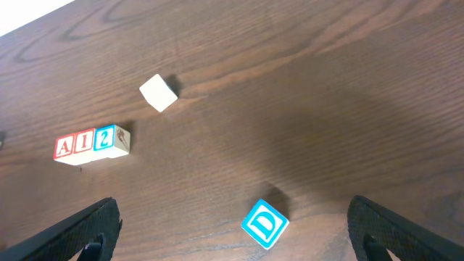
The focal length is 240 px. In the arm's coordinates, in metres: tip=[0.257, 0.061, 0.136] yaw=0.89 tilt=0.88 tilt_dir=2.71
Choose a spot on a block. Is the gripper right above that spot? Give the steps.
Block: pixel (264, 224)
Where the gripper would land: (270, 225)
Error right in the picture ≈ -0.004 m
Error up in the picture ≈ 0.000 m
Picture right, in the arm's axes = (cos(yaw), sin(yaw)) = (cos(0.89), sin(0.89)) = (0.629, 0.777)
Picture up, in the arm's axes = (-sin(yaw), cos(yaw)) = (-0.777, 0.629)
Move = error right · picture right + error up · picture up = -0.004 · (0.629, 0.777) + 0.000 · (-0.777, 0.629) = (-0.003, -0.003) m
Target = tip + move = (0.257, 0.061) + (-0.003, -0.003) = (0.254, 0.058) m
Length of the move = √((-0.003)² + (-0.003)²) = 0.004 m
Lined up (within 0.02 m)? 0.004 < 0.02, so yes
